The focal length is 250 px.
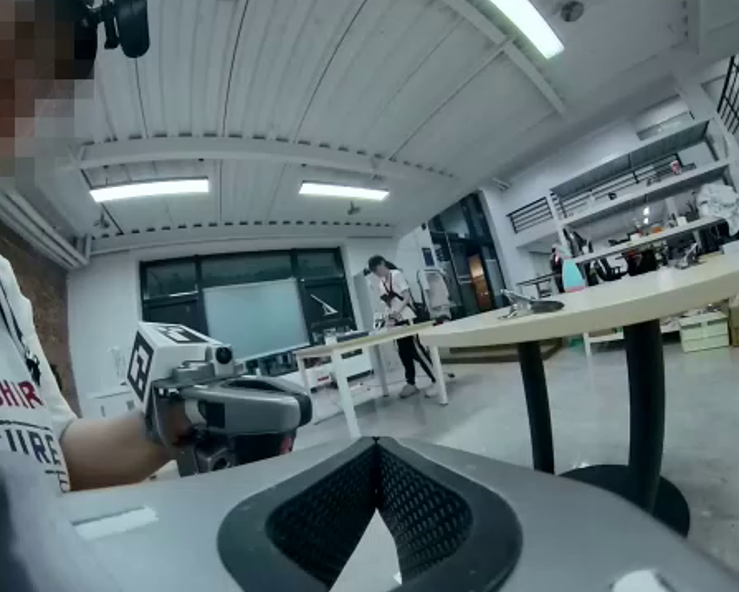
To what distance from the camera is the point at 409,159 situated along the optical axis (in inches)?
119.21

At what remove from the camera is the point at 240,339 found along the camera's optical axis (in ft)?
12.091

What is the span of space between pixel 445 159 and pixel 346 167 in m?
1.443

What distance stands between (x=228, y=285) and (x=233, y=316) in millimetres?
535

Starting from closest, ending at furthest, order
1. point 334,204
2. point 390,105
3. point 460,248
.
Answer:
point 390,105 < point 334,204 < point 460,248

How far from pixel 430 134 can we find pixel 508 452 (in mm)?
3103

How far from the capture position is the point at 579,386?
139.1 centimetres

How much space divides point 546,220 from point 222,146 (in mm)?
6245

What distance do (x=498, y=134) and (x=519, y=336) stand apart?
138.65 inches

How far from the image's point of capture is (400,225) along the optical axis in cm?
474.4

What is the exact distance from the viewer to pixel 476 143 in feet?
9.288

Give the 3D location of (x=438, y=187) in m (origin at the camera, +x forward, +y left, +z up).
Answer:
(3.705, -1.088, 1.722)

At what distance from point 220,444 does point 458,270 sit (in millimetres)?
5612

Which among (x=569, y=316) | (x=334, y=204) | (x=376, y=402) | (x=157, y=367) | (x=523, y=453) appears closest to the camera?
(x=157, y=367)

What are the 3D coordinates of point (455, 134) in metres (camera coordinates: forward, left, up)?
(2.642, -1.023, 1.960)

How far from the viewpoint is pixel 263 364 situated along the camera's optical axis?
376.4 centimetres

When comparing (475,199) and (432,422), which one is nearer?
(432,422)

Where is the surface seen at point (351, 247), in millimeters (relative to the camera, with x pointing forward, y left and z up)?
(4596, 339, 908)

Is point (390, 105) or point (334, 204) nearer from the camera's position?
point (390, 105)

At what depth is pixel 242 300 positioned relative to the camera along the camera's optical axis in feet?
12.610

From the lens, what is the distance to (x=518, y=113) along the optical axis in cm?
228.5

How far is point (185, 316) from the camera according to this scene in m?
3.419

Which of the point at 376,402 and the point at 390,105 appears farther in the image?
the point at 376,402
